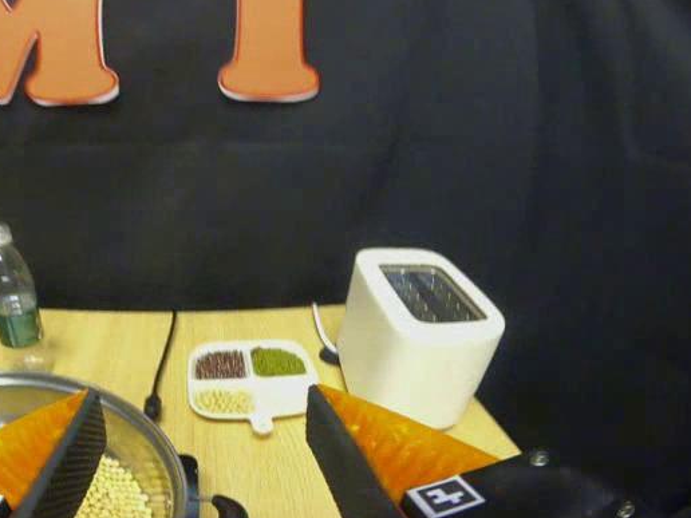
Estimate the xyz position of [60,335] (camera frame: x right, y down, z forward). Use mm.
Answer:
(-410, 145, 536)

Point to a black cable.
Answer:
[158, 367]

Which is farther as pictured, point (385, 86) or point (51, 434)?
point (385, 86)

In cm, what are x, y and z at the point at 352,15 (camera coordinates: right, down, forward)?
(4.1, -41.5, 57.4)

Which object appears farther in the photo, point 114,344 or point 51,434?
point 114,344

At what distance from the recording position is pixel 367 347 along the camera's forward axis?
0.475 m

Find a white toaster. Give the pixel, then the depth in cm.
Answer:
(417, 333), 40.0 cm

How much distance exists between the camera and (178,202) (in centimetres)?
67.0

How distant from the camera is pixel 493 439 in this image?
46.2 cm

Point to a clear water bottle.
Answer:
[12, 300]

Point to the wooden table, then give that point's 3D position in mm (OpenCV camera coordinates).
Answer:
(482,428), at (188, 237, 482)

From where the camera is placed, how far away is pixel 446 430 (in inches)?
18.95

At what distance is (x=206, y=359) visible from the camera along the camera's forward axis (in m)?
0.535

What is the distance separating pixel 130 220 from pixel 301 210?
295mm

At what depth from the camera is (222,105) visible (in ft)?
1.998

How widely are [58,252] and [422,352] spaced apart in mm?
623

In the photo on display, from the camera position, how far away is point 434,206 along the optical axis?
0.788 meters

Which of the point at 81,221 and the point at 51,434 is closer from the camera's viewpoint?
the point at 51,434

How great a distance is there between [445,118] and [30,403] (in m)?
0.741

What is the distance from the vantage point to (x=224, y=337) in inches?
24.25

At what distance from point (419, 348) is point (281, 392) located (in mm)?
191
